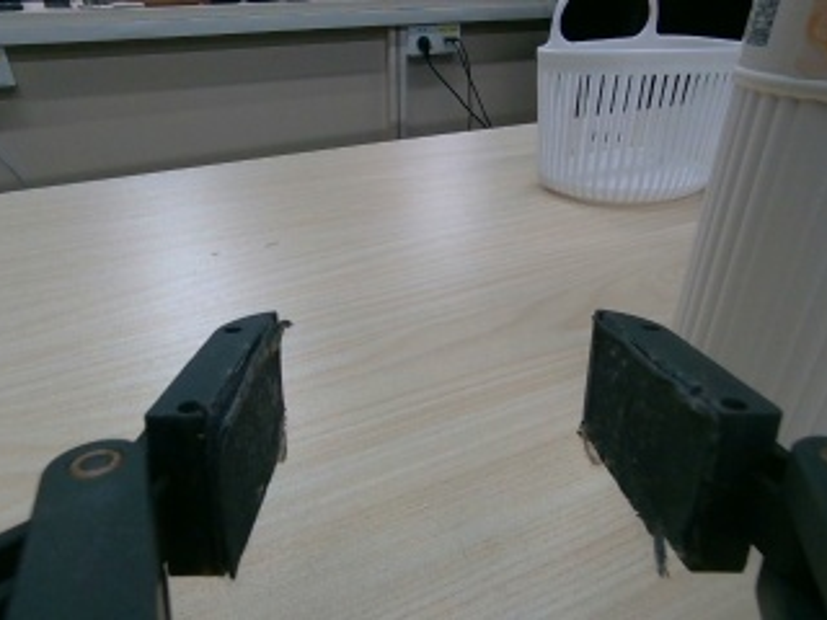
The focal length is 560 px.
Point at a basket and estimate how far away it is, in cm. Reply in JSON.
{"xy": [634, 91], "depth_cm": 35.0}
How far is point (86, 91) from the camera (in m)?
1.366
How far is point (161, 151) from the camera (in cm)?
150.1
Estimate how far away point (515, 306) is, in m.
0.280
